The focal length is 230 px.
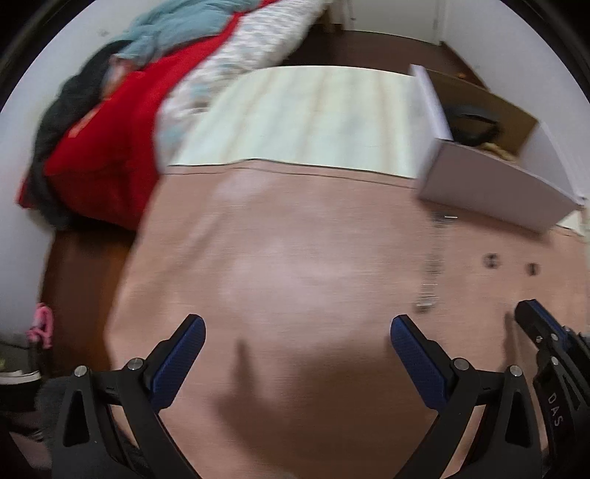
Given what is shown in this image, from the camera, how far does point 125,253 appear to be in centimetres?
71.7

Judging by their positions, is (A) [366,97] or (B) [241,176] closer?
(B) [241,176]

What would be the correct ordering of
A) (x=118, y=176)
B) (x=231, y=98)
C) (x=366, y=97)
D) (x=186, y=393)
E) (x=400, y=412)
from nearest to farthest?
(x=400, y=412) → (x=186, y=393) → (x=366, y=97) → (x=231, y=98) → (x=118, y=176)

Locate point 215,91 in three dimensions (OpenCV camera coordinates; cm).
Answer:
(-12.3, -24.2, 26.5)

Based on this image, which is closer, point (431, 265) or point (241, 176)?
point (431, 265)

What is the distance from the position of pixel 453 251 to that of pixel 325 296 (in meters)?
0.107

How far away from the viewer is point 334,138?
197mm

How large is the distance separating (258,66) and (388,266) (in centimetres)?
42.6

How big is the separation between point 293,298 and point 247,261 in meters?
0.045

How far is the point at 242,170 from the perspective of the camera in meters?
0.199

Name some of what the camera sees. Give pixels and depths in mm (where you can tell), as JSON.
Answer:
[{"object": "rings", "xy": [491, 260]}, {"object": "red blanket", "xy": [110, 147]}, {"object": "box", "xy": [490, 184]}, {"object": "chain", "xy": [431, 273]}, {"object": "striped cloth", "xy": [313, 114], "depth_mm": 214}]

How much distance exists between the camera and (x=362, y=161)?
0.184m

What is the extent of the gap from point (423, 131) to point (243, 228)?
0.546ft

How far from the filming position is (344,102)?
21.6cm

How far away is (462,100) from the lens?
14.6 centimetres

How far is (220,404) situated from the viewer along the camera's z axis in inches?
5.19

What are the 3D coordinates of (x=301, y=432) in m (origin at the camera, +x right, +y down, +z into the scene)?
(0.003, 0.126, 0.119)

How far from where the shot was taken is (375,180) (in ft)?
0.576
